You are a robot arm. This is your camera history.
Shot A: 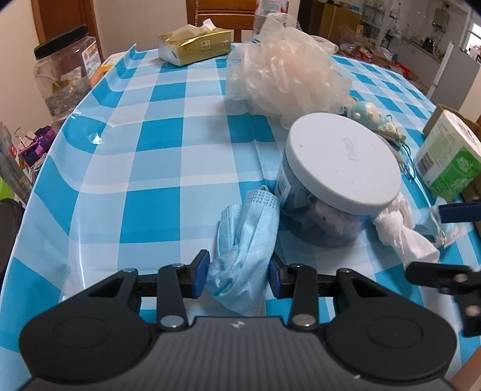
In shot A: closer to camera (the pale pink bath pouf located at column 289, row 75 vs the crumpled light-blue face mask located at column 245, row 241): crumpled light-blue face mask
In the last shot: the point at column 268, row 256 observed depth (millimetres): 132
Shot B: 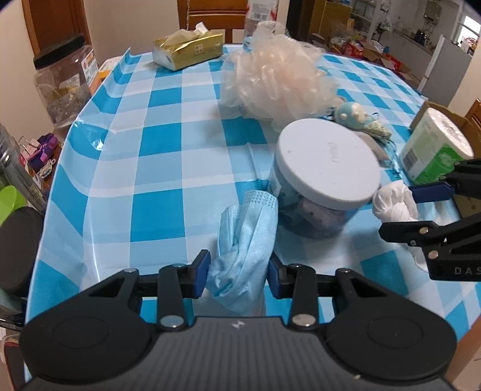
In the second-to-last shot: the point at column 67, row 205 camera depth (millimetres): 168
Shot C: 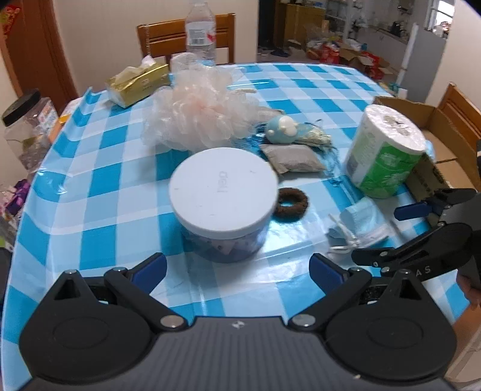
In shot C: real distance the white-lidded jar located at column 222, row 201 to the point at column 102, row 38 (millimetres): 2097
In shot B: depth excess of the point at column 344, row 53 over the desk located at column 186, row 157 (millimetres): 2299
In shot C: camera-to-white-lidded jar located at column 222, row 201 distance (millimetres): 188
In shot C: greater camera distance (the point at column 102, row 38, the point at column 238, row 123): point at column 102, row 38
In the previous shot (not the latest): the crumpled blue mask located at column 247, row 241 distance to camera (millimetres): 136
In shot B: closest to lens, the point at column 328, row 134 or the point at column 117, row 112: point at column 328, row 134
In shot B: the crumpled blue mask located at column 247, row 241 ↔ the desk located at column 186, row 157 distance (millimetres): 160
